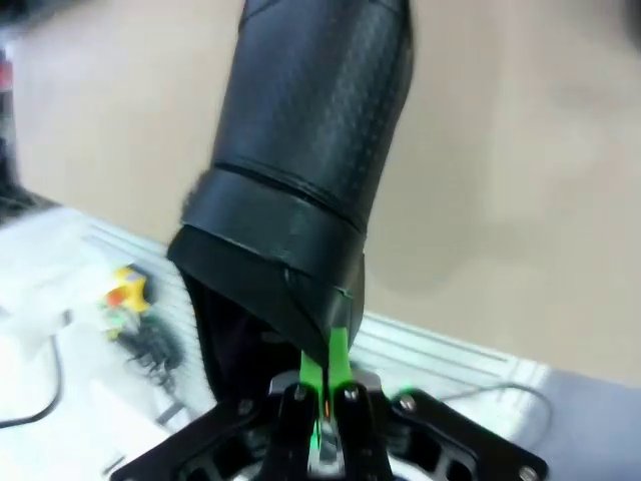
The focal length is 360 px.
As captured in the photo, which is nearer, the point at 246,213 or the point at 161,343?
the point at 246,213

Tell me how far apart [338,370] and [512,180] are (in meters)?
0.214

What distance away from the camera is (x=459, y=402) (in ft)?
1.583

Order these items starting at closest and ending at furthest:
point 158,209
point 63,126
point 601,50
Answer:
point 601,50
point 158,209
point 63,126

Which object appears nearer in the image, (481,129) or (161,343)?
(481,129)

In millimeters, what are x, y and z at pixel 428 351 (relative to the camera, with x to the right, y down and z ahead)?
(154, 150, 492)

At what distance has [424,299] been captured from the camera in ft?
1.042

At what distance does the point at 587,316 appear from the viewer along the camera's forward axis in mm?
250

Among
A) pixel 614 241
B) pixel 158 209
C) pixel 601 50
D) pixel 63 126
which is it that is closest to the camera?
pixel 601 50

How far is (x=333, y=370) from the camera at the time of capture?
0.368 ft

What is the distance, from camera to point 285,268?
0.357 ft

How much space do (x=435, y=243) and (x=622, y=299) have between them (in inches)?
7.03

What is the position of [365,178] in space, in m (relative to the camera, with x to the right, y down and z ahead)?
(0.015, -0.023, 0.123)

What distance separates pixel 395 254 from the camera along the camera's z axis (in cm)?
31.5

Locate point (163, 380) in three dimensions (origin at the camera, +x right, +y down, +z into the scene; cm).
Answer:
(-40.1, 34.1, 82.7)

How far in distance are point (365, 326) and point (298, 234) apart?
0.439 metres

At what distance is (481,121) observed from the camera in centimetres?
24.2

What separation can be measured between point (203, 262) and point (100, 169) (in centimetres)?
48.5

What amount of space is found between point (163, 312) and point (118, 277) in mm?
132

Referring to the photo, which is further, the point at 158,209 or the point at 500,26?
the point at 158,209

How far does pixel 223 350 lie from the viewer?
14.3 centimetres

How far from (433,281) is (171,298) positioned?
60.6cm

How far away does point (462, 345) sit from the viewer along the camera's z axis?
464 millimetres
